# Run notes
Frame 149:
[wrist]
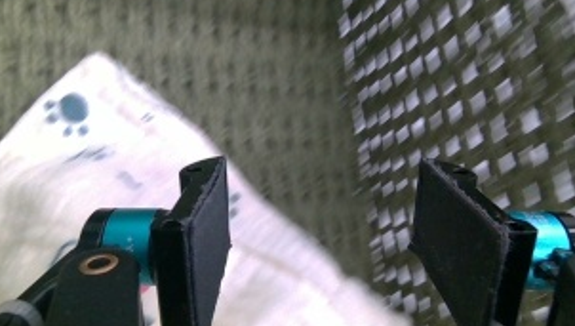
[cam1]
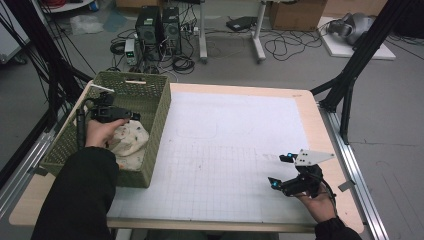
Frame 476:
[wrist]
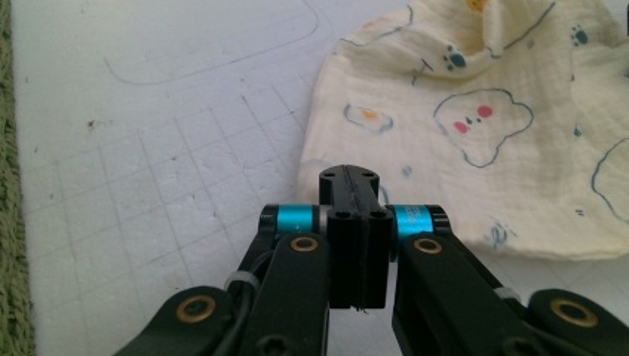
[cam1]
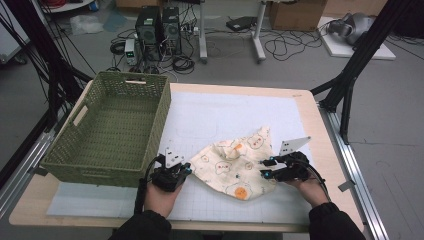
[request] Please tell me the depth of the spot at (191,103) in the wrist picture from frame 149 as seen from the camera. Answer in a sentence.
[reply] It's about 171 millimeters away.
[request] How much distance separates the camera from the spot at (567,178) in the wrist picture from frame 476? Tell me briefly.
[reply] About 163 millimeters.
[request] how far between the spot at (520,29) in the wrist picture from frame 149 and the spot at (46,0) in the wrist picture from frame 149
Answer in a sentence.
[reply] The distance is about 169 millimeters.
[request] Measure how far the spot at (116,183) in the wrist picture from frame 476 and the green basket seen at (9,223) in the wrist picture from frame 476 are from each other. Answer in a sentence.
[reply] My estimate is 41 millimeters.
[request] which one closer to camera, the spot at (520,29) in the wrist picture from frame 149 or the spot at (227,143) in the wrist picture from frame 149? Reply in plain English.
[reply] The spot at (520,29) in the wrist picture from frame 149, I think.
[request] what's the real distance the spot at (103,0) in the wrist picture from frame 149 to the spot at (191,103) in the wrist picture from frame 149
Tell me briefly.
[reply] Straight line: 53 millimeters.
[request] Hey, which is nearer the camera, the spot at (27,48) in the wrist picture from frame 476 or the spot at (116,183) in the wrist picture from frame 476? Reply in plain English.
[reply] Should be the spot at (116,183) in the wrist picture from frame 476.
